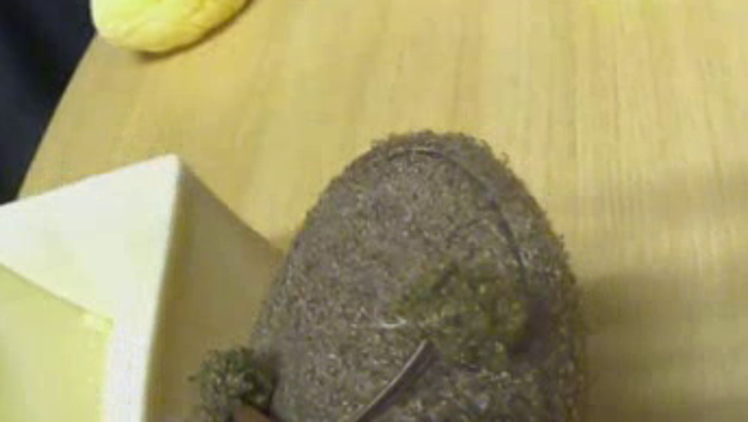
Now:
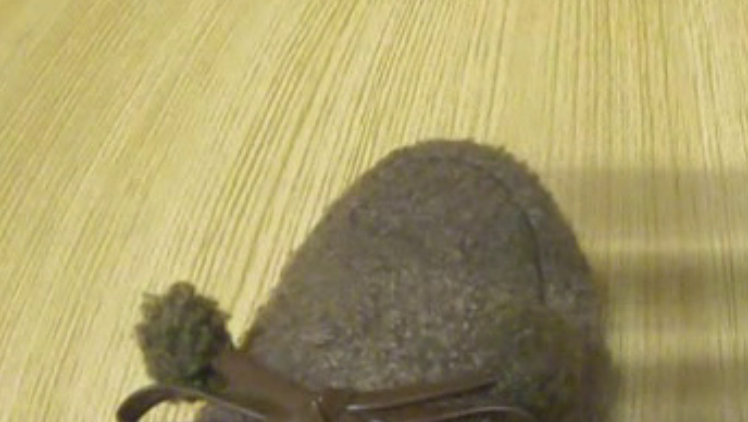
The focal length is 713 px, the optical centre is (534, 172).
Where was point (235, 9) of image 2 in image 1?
[746, 163]
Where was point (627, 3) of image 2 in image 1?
out of view
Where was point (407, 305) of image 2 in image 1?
out of view
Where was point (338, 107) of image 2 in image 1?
out of view
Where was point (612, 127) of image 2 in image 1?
out of view
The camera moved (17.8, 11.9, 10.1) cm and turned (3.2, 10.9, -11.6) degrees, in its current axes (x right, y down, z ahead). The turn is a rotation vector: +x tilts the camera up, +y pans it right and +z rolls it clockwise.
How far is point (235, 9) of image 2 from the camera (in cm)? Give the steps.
Same point in image 1: (746, 163)
Lens distortion: too large to triangulate
Depth ~ 30.1 cm
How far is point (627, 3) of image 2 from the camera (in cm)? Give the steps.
Same point in image 1: out of view, so can't triangulate
Depth ~ 29.7 cm
